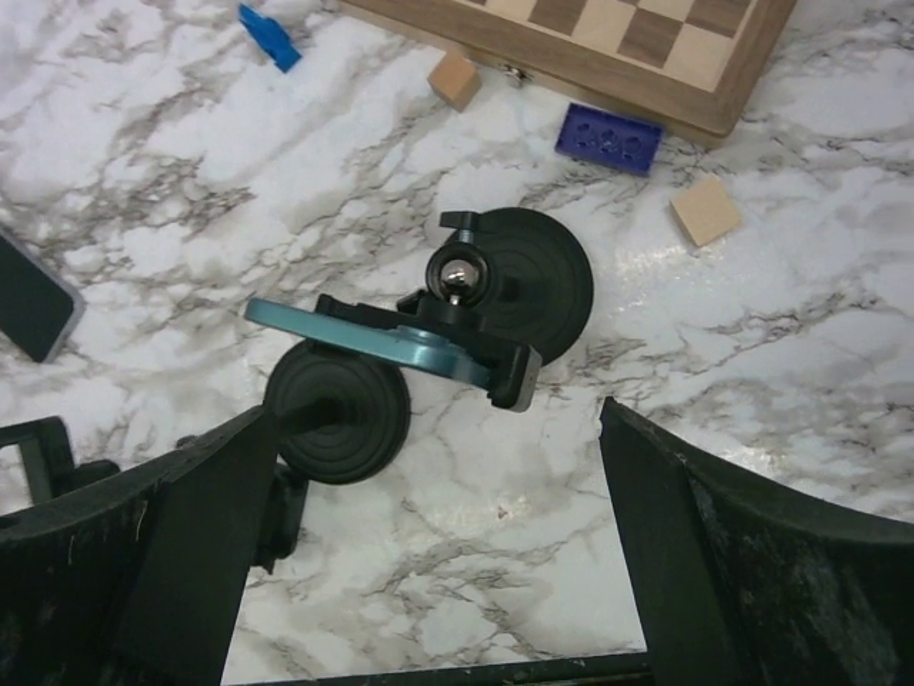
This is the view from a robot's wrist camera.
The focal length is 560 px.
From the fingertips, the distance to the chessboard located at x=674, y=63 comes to 30.6 cm.
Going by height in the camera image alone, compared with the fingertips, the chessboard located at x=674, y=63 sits higher.
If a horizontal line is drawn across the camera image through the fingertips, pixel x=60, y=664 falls below it.
